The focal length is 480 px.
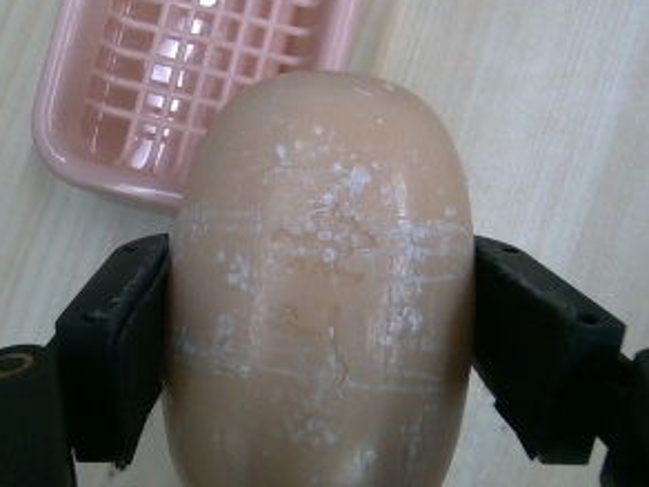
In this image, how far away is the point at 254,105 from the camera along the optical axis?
0.265 ft

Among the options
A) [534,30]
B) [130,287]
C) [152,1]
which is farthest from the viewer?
[534,30]

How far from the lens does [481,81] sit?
173 millimetres

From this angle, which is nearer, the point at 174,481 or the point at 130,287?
the point at 130,287

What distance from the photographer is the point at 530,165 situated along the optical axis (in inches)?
6.84

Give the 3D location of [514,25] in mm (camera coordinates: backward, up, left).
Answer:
(-174, 76, -66)

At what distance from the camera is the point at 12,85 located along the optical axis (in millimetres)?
161

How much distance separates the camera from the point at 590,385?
7.3cm

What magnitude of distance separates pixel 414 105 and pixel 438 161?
0.011 metres

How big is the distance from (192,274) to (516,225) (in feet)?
0.428

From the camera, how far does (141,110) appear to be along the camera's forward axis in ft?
0.503

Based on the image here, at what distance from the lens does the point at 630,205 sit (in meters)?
0.176

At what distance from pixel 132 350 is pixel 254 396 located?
0.064 ft

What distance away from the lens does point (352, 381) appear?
0.238ft

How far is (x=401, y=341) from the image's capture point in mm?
75

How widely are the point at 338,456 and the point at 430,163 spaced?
48mm

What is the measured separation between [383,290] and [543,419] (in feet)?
0.098

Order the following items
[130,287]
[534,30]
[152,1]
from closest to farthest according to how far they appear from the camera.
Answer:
[130,287], [152,1], [534,30]

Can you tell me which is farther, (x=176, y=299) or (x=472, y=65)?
(x=472, y=65)

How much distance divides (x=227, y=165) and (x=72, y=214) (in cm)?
11.2

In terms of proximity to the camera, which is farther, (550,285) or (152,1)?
(152,1)

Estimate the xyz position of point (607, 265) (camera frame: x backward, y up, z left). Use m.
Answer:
(-0.175, -0.007, -0.095)

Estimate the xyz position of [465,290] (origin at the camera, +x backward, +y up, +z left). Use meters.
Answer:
(-0.084, -0.008, -0.023)
